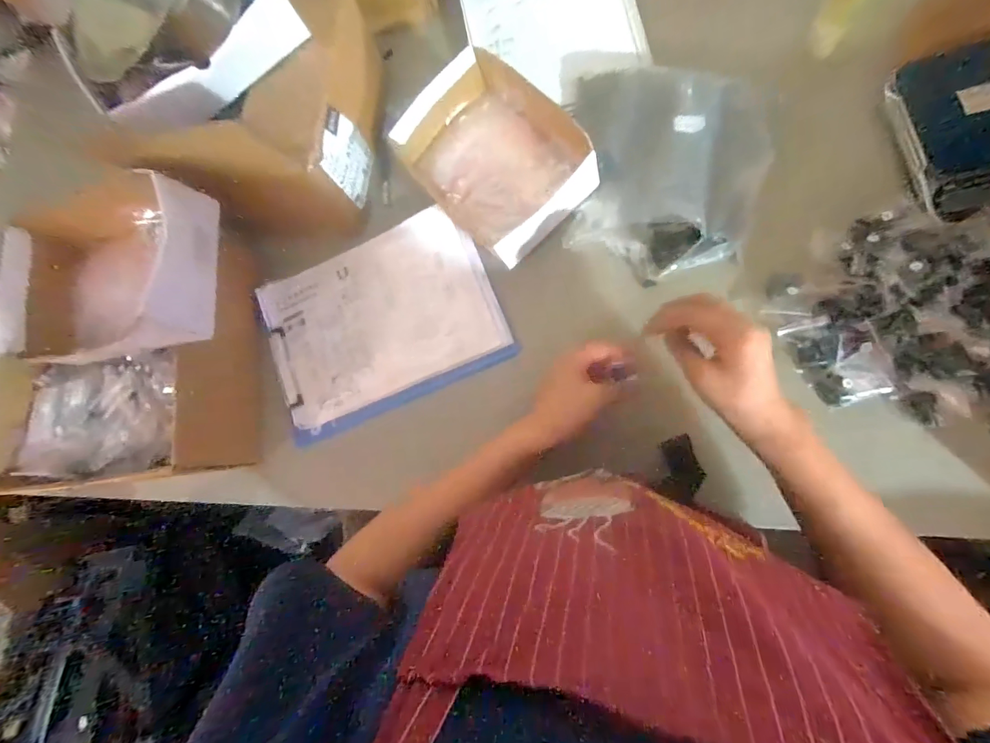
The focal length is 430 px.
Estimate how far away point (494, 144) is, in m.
0.489
